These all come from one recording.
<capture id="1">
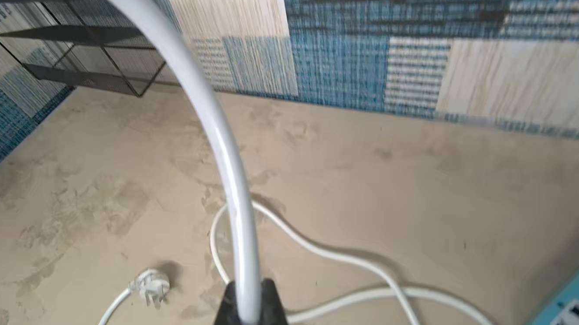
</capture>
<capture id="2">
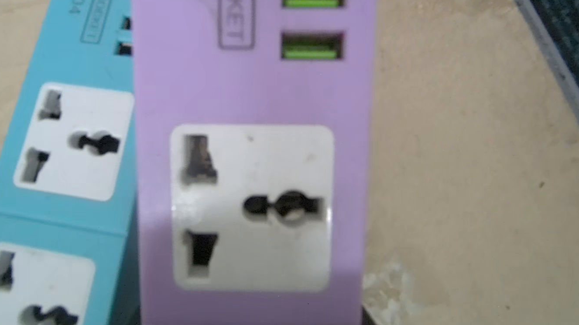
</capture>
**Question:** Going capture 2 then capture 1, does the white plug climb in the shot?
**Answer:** no

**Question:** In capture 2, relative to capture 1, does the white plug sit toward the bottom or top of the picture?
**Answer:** top

